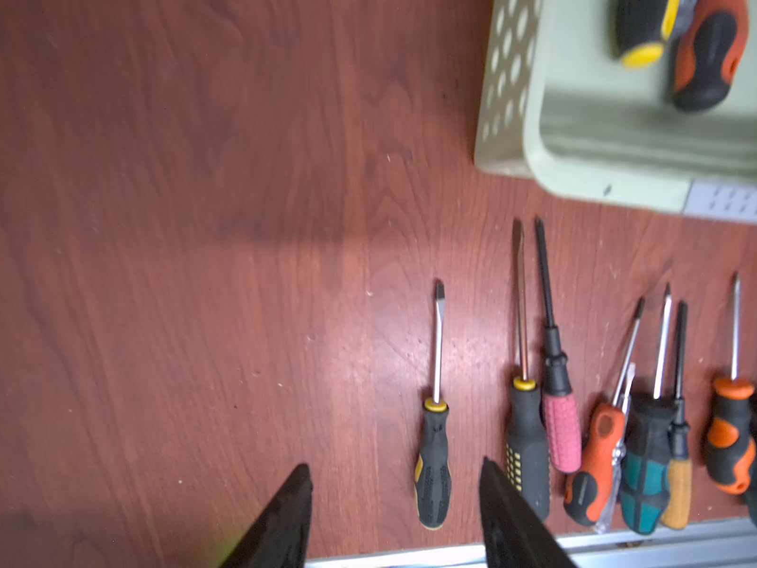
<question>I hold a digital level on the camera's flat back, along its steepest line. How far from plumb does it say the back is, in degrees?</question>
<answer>approx. 77 deg</answer>
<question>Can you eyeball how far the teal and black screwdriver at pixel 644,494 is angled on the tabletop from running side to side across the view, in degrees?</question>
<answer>approx. 90 deg</answer>
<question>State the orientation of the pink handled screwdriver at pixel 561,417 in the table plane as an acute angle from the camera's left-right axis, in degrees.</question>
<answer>approx. 77 deg</answer>
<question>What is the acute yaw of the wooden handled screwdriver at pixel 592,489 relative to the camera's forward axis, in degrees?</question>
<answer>approx. 12 deg</answer>
